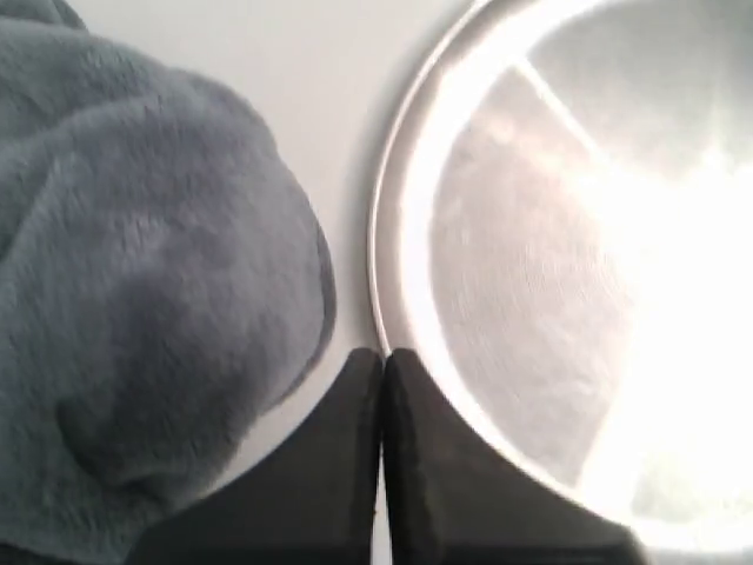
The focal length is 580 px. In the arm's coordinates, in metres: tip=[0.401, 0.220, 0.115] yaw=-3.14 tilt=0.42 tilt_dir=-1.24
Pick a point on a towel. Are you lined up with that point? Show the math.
Towel: at (141, 271)
Spot straight below the gripper: (415, 349)
Offset right in the image ≈ -0.072 m
Offset up in the image ≈ 0.030 m
Image right, in the arm's axes = (cos(yaw), sin(yaw)) = (cos(-3.14), sin(-3.14)) = (-1.000, -0.002)
Image up, in the arm's axes = (-sin(yaw), cos(yaw)) = (0.002, -1.000)
Move = offset right * image right + offset up * image up = -0.072 * (-1.000, -0.002) + 0.030 * (0.002, -1.000) = (0.072, -0.030) m
Target = tip + move = (0.401, 0.220) + (0.072, -0.030) = (0.473, 0.190) m
Length of the move = sqrt(0.072^2 + (-0.030)^2) = 0.078 m
Lined up (within 0.02 m)? 0.078 >= 0.02, so no
